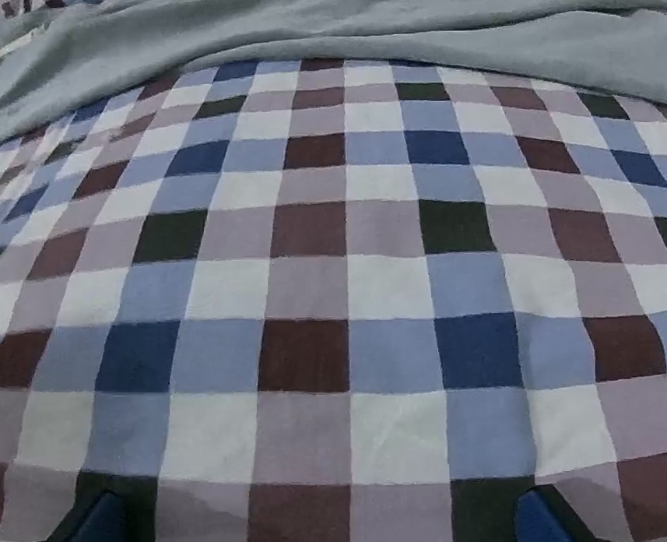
Estimate the distance from the camera to the checked cotton bedsheet at (332, 311). [centimetres] Round it. Use a full sentence.
Answer:
The estimated depth of the checked cotton bedsheet at (332, 311) from the camera is 14 centimeters.
How far back is the spot at pixel (648, 58) relative to the spot at pixel (531, 125), as seen by the camera? [centimetres] Round it. Use a full sentence.
Answer:
Along the optical axis, the spot at pixel (648, 58) lies beyond the spot at pixel (531, 125) by 3 centimeters.
the spot at pixel (582, 258) vs the spot at pixel (435, 476), which is further away
Use a full sentence.
Answer:
Out of the spot at pixel (582, 258) and the spot at pixel (435, 476), the one further from the camera is the spot at pixel (582, 258).
